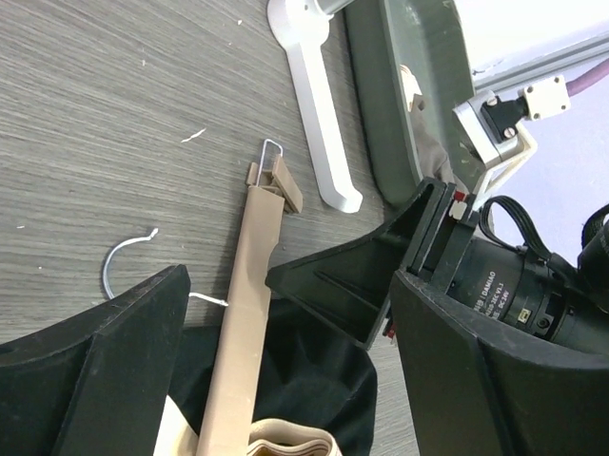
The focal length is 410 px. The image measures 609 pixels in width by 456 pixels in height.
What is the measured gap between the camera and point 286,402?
261 mm

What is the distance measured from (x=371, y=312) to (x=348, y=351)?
70mm

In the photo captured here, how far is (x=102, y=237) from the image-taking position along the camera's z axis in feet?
0.75

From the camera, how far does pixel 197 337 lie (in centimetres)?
24.5

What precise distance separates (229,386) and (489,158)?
0.20 m

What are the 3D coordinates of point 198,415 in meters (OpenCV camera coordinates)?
(-0.062, 0.110, 0.238)

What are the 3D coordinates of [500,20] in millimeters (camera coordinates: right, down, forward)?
(335, -355, 706)

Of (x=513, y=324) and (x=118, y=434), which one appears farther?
(x=513, y=324)

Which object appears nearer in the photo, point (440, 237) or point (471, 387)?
point (471, 387)

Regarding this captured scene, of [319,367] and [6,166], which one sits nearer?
[6,166]

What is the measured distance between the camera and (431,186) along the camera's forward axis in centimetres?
21.6

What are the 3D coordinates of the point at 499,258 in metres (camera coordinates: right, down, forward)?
(0.108, 0.017, 0.231)

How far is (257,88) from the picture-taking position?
0.35 m

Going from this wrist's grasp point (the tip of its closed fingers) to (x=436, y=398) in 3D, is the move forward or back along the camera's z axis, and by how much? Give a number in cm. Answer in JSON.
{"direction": "back", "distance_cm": 4.7}

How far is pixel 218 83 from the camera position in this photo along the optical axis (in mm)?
315

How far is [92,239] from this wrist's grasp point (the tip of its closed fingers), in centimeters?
13.5

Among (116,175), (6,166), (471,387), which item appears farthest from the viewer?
(116,175)

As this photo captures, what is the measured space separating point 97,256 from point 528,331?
23.7 cm

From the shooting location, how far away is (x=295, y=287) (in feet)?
0.85

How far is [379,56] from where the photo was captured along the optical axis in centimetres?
43.5

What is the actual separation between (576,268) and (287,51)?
294 millimetres

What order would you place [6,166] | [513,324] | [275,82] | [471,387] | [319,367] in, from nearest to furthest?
1. [471,387]
2. [6,166]
3. [513,324]
4. [319,367]
5. [275,82]

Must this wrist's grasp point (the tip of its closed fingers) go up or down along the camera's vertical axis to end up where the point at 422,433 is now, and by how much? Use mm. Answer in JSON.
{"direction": "down", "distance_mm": 38}

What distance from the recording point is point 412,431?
0.45 metres

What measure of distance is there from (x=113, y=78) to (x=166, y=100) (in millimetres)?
37

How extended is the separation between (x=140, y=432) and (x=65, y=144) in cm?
17.8

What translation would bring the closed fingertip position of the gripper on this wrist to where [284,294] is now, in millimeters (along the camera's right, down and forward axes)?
(-7, 23, 113)
